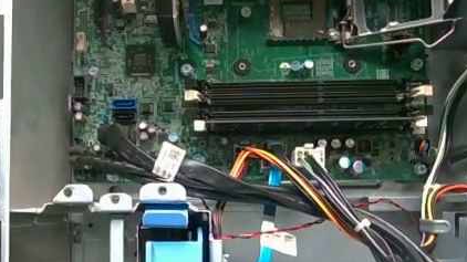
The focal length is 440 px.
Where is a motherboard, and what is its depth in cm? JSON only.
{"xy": [229, 35], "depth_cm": 30.7}
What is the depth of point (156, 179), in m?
0.246
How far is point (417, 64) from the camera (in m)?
0.294
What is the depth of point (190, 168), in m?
0.237
